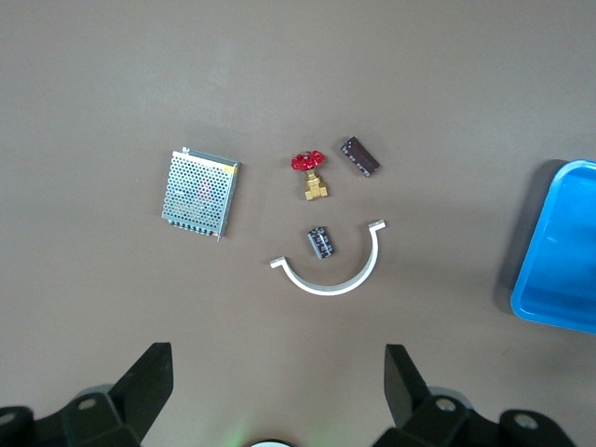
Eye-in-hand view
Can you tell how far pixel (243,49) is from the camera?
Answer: Somewhere near 55.2 cm.
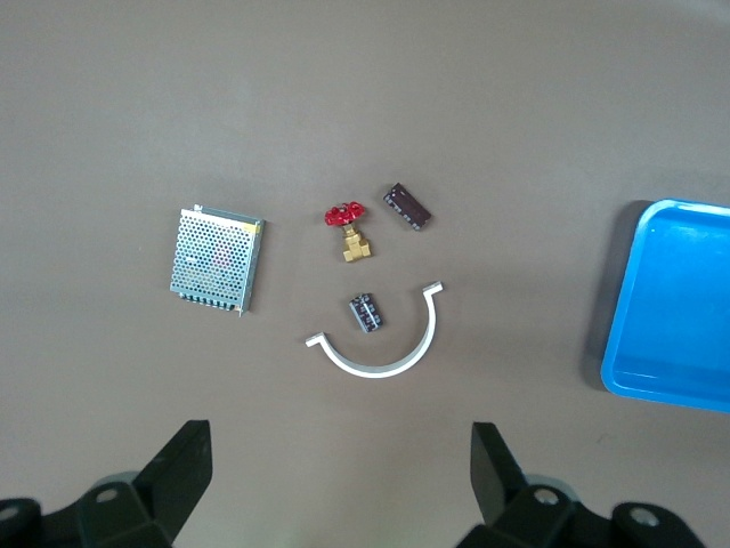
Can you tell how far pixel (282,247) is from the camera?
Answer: Somewhere near 60.3 cm.
